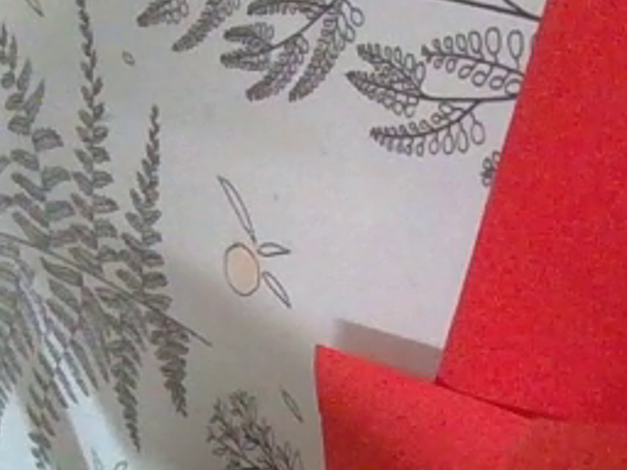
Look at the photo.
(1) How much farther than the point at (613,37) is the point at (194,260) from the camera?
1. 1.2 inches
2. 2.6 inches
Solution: 2.
